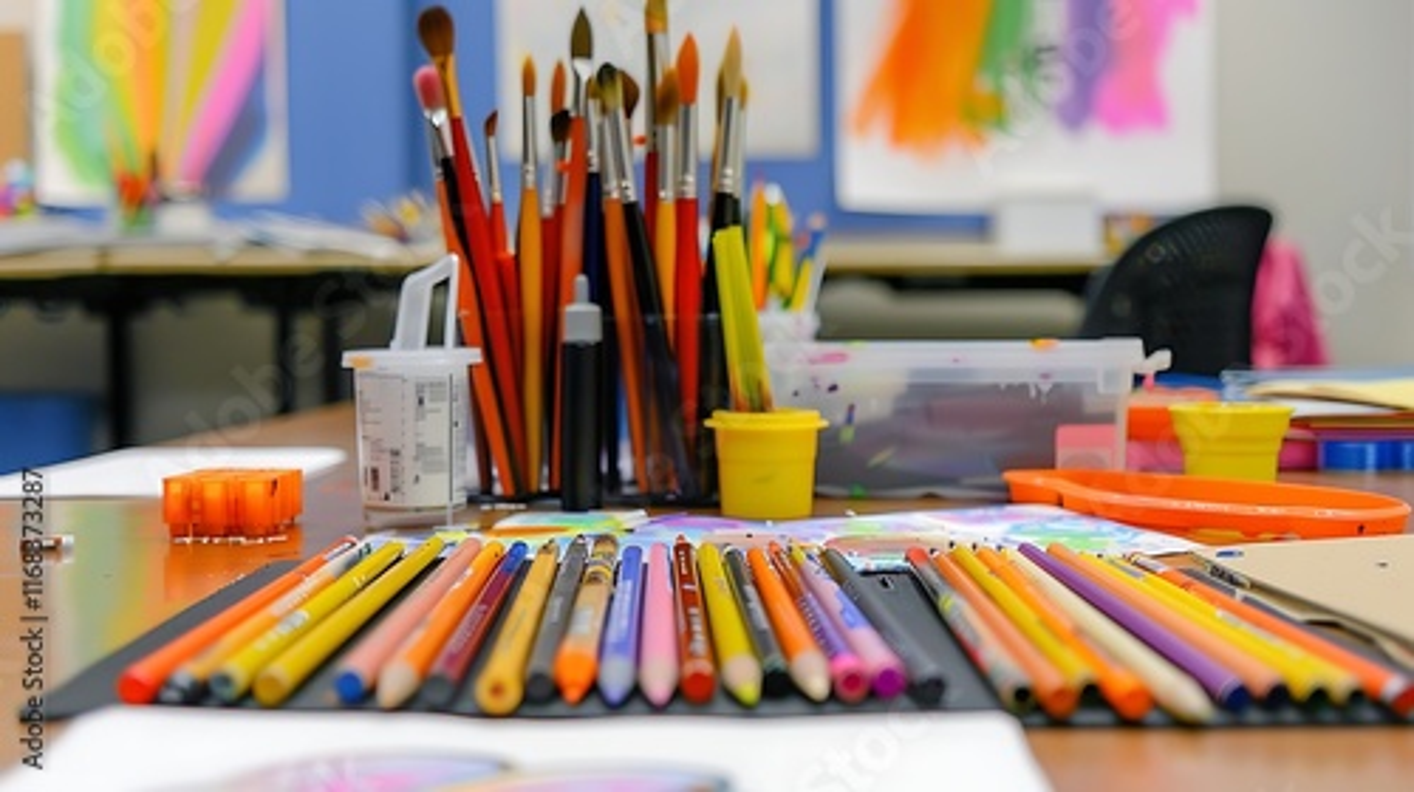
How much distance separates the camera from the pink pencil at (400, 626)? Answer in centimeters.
65.0
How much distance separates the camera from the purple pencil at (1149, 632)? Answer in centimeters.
63.9
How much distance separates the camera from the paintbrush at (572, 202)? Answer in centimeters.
108.4
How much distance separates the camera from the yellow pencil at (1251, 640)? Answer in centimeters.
63.2
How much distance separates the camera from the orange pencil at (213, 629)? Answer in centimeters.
65.5
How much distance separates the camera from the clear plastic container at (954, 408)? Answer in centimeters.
110.1
